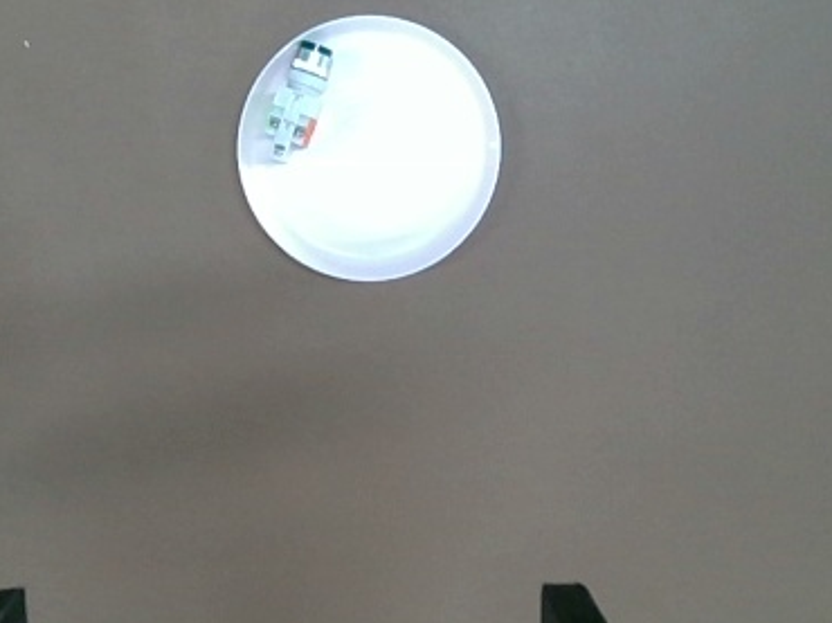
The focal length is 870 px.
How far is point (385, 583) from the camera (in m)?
0.678
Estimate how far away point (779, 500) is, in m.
0.655
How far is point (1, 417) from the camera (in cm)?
66.9
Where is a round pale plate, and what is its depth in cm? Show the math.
Location: (390, 187)
Edge pixels: (368, 16), (368, 280)
Span in the image = 280 - 16 = 264 px
Real span ~ 18.4 cm
Distance from the camera = focal length * real span / span in the image = 870 * 18.4 / 264 = 60.6 cm
